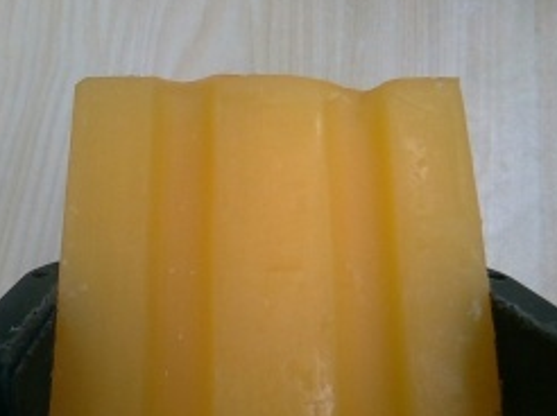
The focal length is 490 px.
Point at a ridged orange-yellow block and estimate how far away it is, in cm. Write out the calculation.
Position in the image: (275, 369)
Edges: (60, 302), (487, 302)
Apparent span = 487 - 60 = 427 px
True span ≈ 6.6 cm
Distance from the camera = focal length * true span / apparent span = 490 * 6.6 / 427 = 7.6 cm
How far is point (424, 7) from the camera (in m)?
0.213
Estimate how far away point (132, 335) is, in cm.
7.5
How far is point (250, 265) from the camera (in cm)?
7.6
